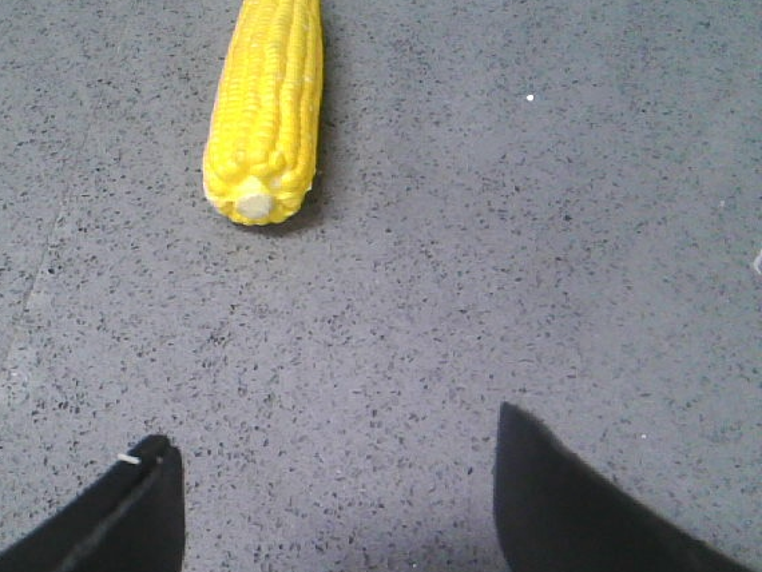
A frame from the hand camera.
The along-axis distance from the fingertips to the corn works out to 0.180 meters.
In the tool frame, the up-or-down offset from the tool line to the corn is 0.042 meters up.
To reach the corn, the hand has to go left.
